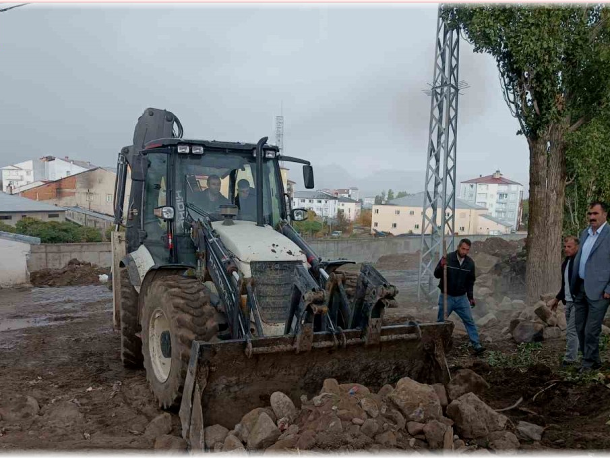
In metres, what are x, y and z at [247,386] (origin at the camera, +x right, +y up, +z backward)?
(-0.47, -1.29, -4.85)

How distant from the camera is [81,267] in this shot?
19.2 meters

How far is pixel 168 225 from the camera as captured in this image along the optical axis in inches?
261

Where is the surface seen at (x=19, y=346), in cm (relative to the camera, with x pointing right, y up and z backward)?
(-421, -173, -886)

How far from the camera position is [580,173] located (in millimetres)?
11268

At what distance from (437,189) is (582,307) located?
6.50 meters

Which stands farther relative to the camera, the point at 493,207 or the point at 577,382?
the point at 493,207

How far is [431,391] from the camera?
472 centimetres

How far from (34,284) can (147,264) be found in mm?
12144

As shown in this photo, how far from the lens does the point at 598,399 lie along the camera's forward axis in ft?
17.7

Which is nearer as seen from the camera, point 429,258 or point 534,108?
point 534,108

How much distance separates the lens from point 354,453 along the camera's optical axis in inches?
157

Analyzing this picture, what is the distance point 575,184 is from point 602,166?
0.72 metres

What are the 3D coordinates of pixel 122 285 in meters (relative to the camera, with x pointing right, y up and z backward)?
(-2.23, -0.69, -7.30)

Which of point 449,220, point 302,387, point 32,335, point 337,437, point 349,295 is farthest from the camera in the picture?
point 449,220

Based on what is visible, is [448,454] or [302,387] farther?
[302,387]

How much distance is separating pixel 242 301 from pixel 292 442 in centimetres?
147

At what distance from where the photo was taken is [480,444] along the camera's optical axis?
442 centimetres

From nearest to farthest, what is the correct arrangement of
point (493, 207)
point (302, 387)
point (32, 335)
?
point (302, 387)
point (32, 335)
point (493, 207)

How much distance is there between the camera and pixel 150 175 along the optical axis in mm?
6872

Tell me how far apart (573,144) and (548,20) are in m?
2.38

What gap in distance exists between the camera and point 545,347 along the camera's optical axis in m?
7.66

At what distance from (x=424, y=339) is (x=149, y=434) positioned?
2528mm
